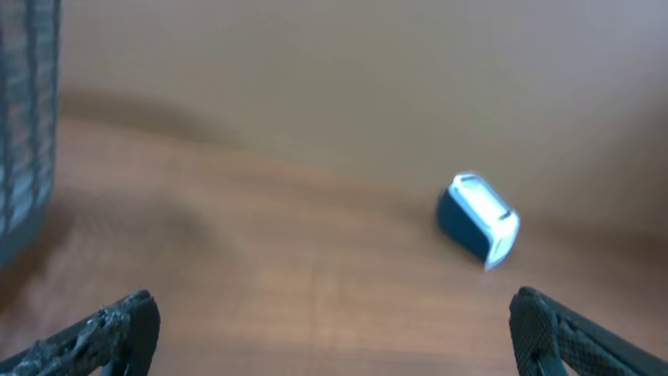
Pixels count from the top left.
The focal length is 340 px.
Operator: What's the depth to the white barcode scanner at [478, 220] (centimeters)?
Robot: 48.8 cm
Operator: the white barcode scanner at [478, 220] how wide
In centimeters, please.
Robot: 12.5 cm
